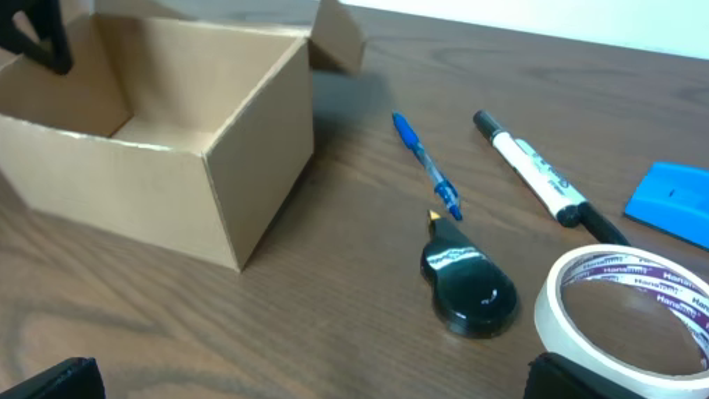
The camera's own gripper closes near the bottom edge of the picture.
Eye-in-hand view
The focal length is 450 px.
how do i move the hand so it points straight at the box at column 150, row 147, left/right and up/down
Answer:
3.3 in left, then 0.4 in up
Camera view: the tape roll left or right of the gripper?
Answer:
Right
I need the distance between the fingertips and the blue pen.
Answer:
10.4 in
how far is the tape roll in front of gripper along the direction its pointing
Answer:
6.3 in
